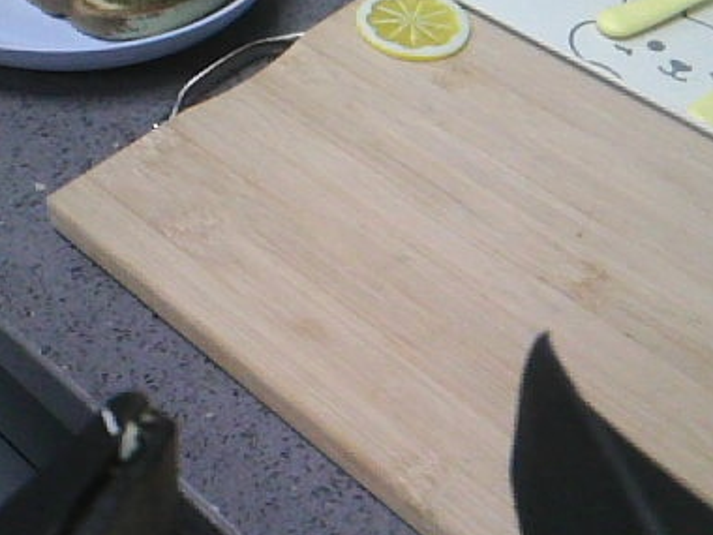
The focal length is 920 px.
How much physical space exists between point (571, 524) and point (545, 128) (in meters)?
0.35

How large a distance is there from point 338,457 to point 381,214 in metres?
0.11

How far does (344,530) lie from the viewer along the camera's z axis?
31.5 cm

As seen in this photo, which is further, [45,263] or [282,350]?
[45,263]

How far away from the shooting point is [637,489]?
3.45 inches

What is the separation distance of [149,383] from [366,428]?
8.3 centimetres

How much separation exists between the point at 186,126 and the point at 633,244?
0.648 ft

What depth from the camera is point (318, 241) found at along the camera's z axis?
0.37 m

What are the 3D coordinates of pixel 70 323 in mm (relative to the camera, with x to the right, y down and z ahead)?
(-110, 22, 354)

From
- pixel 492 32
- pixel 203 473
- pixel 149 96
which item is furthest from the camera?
pixel 492 32

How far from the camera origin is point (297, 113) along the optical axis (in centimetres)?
41.7

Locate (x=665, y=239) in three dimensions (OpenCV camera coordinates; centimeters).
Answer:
(12.9, -1.2, 39.2)

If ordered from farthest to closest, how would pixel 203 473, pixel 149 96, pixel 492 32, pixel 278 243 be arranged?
1. pixel 492 32
2. pixel 149 96
3. pixel 278 243
4. pixel 203 473

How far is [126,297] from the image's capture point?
363mm

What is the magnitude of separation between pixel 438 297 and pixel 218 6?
0.699 feet

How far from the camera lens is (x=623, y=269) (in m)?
0.38

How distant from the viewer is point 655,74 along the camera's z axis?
485 millimetres

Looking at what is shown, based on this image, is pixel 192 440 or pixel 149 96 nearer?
pixel 192 440

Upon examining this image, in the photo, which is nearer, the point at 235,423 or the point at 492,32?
the point at 235,423

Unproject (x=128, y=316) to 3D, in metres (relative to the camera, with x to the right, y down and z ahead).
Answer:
(-0.089, 0.019, 0.358)

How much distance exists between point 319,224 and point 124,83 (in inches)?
5.49

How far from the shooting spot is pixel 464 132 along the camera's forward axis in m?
0.42

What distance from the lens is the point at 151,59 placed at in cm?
43.2
